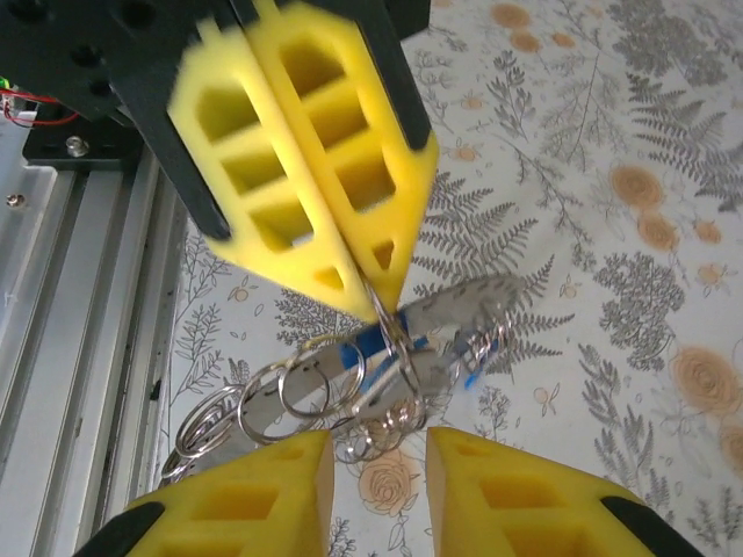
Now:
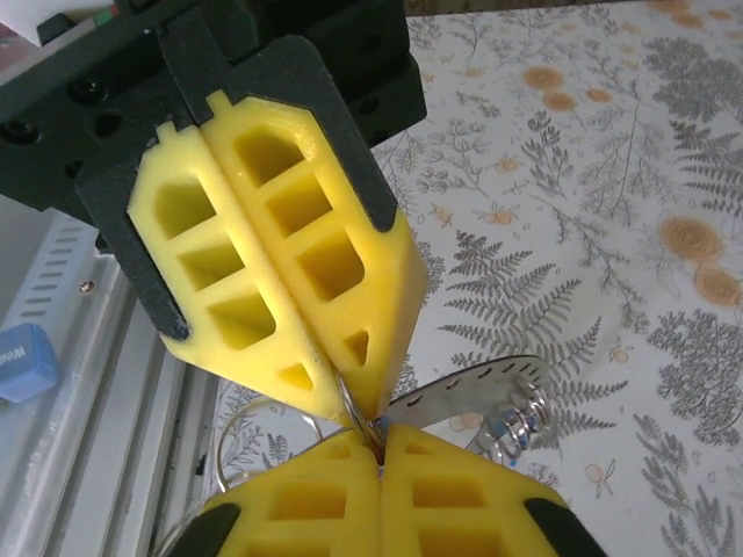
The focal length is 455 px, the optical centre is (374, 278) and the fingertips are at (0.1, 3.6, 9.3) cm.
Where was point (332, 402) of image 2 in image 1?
[360, 301]
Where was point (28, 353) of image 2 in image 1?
out of view
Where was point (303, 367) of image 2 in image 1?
[336, 270]
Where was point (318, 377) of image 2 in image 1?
[349, 280]
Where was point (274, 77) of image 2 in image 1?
out of view
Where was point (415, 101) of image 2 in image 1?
[421, 10]
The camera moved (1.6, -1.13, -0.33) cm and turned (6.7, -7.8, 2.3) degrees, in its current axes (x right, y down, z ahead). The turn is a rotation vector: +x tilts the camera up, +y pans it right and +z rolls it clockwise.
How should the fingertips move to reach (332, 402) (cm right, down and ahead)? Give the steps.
Same point in image 1: (360, 301)
Lens distortion: small
Corrected for the turn = (360, 301) rotated by (-6.7, 7.8, -2.3) degrees = (424, 355)
Disparity in x = 424 - 332 = 92 px
Pixels from centre = 424 - 374 = 50 px
Depth = (focal length * move right - pixels from centre * move ahead) / disparity = (455 * 1.6 - 50 * (-0.33)) / 92 = (728 - (-16.5)) / 92 = 744.5 / 92 = 8.1 cm
Right of the camera = (x - centre x) * depth / focal length = (332 - 374) * 8.1 / 455 = -0.7 cm
Down from the camera = (y - centre y) * depth / focal length = (402 - 278) * 8.1 / 455 = 2.2 cm
Offset = (right, down, depth) - fingertips = (-0.7, 2.2, 8.1) - (0.1, 3.6, 9.3) = (-0.8, -1.4, -1.2) cm
Between the fingers? maybe
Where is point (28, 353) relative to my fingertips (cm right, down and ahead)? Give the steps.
Same point in image 1: out of view, so can't triangulate
Depth by eye ~ 25.9 cm
Right of the camera ~ -20.0 cm
Down from the camera ~ 4.3 cm
Offset = (right, down, depth) - fingertips = (-20.0, 4.3, 25.9) - (0.1, 3.6, 9.3) = (-20.1, 0.7, 16.6) cm
Between the fingers? no
